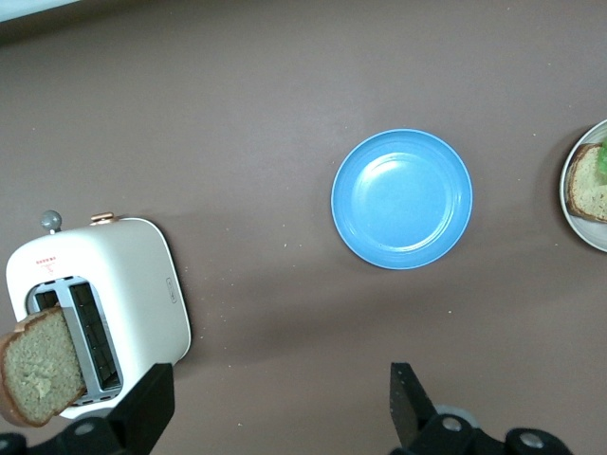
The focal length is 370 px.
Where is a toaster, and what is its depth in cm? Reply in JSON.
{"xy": [108, 272], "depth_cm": 40.9}
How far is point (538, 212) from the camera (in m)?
0.535
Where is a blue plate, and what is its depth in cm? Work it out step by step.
Pixel: (401, 198)
Edge pixels: (332, 199), (471, 199)
Span in pixels = 471 - 332 = 139 px
Real span: about 19.6 cm
Depth = focal length * real span / span in pixels = 370 * 19.6 / 139 = 52.2 cm
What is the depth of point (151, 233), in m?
0.523
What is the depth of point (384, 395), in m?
0.575
